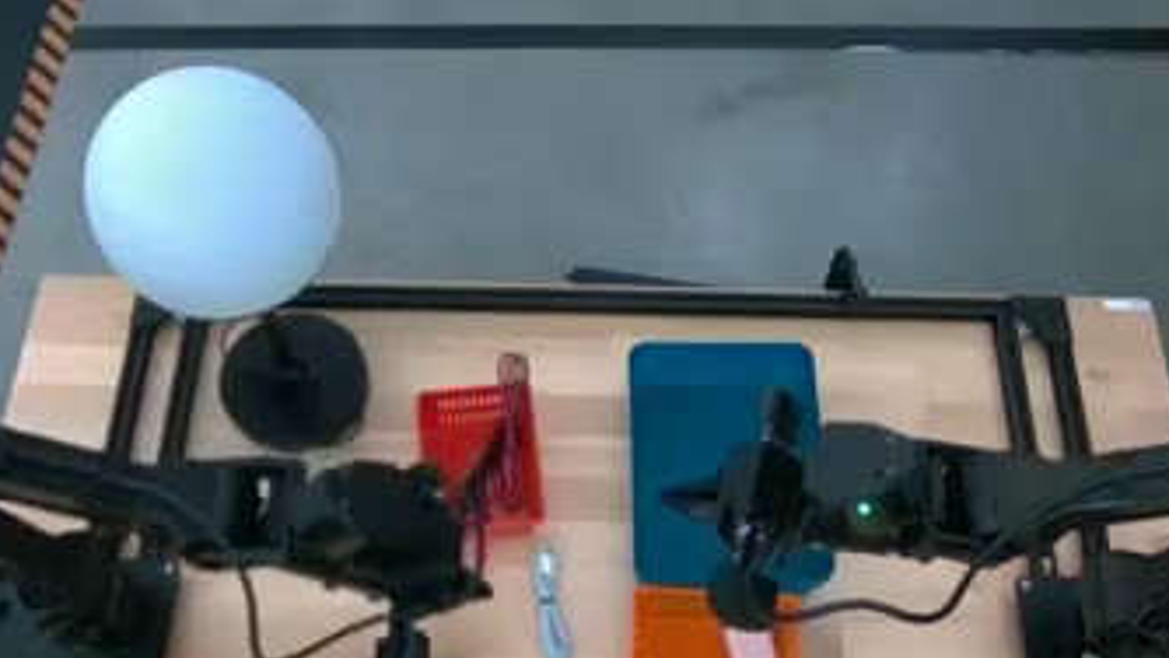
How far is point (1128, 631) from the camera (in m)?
0.898
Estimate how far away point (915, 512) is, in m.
0.766
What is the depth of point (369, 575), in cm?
86.9
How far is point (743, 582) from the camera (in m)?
0.826
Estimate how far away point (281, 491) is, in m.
0.811
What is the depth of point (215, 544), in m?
0.786
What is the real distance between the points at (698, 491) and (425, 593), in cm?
23.3
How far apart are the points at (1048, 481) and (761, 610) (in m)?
0.223
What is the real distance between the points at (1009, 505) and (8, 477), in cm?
66.0
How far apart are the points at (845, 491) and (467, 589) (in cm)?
34.9
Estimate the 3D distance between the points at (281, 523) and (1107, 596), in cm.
66.0
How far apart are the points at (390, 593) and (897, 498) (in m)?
0.398
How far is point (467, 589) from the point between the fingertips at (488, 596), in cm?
3.3
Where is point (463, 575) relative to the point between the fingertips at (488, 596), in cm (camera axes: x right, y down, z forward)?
-1.8, -2.0, -2.7
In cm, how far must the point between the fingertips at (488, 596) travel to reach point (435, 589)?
7.5
